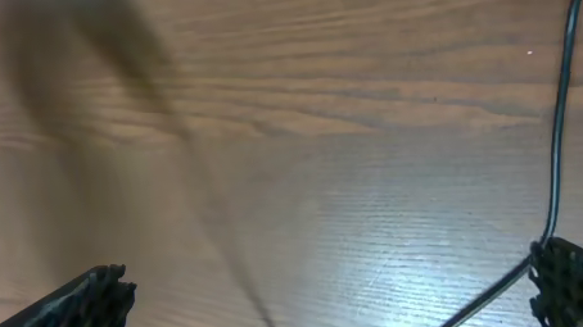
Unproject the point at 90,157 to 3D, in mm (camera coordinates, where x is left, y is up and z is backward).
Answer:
(209, 7, -445)

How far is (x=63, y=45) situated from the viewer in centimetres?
45.2

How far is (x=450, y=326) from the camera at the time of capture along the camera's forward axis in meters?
0.286

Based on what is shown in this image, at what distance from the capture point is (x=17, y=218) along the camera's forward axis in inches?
20.38

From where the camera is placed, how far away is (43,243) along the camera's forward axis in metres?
0.496

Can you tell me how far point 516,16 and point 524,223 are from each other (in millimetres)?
131

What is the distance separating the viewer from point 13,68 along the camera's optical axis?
0.498 m

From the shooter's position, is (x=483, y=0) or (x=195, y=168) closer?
(x=483, y=0)

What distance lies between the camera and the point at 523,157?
253mm

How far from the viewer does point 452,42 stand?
0.873 ft

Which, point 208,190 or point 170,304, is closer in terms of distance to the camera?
point 208,190

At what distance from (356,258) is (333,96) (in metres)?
0.122

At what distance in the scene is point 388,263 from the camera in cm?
30.3

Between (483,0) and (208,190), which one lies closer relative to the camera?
(483,0)

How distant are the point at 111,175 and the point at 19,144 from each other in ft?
0.516

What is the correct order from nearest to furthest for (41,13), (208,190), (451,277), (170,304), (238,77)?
(451,277)
(238,77)
(208,190)
(170,304)
(41,13)

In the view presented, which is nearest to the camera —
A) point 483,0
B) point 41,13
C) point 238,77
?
point 483,0

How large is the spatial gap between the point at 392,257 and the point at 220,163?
0.164 meters

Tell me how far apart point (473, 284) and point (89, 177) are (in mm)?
380

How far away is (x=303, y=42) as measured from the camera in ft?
1.041

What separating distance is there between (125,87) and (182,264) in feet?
0.591

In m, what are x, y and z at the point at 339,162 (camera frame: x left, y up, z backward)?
(-0.037, 0.001, -0.313)

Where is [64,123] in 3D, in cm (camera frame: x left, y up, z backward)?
(24.5, 4.4, -46.1)
